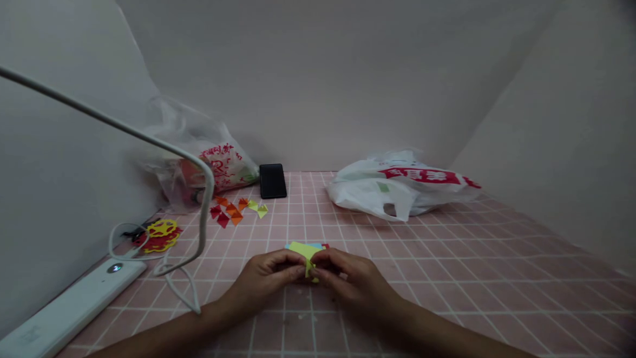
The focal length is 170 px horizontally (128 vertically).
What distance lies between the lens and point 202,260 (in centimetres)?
28.1

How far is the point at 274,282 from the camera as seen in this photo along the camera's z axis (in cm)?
20.3

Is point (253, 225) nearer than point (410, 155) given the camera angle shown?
Yes

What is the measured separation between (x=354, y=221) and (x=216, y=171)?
14.78 inches

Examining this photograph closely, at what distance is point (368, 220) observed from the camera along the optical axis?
0.432 metres

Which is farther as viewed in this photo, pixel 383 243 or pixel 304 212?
pixel 304 212

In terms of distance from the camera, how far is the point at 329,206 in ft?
1.526

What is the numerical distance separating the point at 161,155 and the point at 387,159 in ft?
2.094

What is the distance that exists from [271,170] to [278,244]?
12.27 inches

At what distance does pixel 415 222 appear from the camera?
439 mm

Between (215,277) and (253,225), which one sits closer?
(215,277)

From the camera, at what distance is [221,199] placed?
434mm

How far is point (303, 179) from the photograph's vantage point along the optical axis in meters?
0.595

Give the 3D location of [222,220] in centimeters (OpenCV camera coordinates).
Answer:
(-23.6, 13.6, 38.0)

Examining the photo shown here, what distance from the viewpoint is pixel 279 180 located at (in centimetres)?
52.5

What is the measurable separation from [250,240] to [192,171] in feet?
0.848

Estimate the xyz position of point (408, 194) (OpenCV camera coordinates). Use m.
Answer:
(0.187, 0.044, 0.390)

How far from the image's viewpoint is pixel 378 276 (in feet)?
0.687

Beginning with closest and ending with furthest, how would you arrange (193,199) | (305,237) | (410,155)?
1. (305,237)
2. (193,199)
3. (410,155)

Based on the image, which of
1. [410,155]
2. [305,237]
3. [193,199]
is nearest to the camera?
[305,237]

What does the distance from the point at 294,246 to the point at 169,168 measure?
0.369 meters

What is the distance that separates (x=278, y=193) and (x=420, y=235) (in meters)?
0.364

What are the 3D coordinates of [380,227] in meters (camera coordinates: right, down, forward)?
(0.143, 0.149, 0.414)
